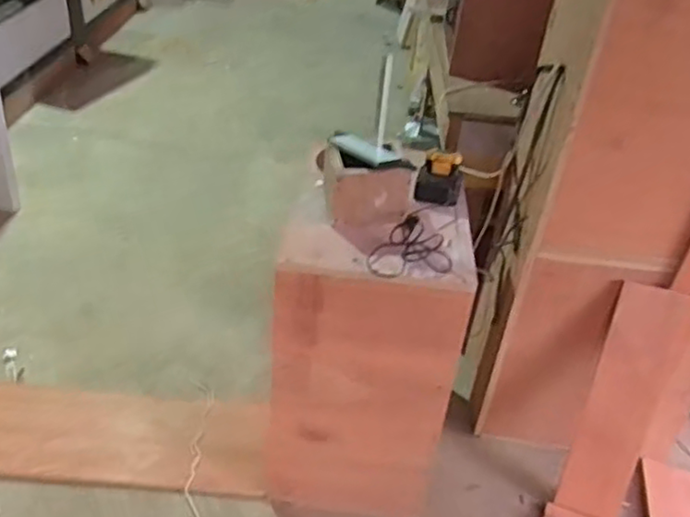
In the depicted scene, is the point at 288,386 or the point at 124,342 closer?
the point at 288,386

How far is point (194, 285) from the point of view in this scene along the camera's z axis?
2.483 metres

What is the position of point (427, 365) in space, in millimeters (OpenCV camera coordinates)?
(182, 240, 1521)

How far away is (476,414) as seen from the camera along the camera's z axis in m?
2.055

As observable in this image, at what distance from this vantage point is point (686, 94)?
1.492 m

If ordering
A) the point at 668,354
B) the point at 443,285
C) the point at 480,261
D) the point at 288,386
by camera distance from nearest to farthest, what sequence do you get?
1. the point at 443,285
2. the point at 288,386
3. the point at 668,354
4. the point at 480,261

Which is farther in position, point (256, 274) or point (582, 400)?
point (256, 274)

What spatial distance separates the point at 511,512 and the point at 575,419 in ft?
1.019

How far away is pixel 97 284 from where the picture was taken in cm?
246.3

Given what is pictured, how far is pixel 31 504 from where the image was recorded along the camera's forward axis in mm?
1670

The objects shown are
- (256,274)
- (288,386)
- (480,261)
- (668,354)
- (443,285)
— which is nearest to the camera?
(443,285)

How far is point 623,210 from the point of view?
1648 millimetres

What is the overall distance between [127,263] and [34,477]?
1.039 meters

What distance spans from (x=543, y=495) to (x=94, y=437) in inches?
51.55

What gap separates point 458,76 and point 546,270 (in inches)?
29.71

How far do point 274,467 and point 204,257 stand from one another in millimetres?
1146

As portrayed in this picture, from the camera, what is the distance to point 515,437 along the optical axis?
6.482 ft

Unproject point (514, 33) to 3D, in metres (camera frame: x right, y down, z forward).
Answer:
(0.466, -0.624, 1.929)

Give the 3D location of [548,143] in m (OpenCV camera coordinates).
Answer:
(0.491, -0.278, 1.687)

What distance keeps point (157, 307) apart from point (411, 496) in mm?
1150

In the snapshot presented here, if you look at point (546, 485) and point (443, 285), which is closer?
point (443, 285)

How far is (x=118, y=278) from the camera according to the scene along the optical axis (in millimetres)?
2512

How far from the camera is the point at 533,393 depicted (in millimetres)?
1900
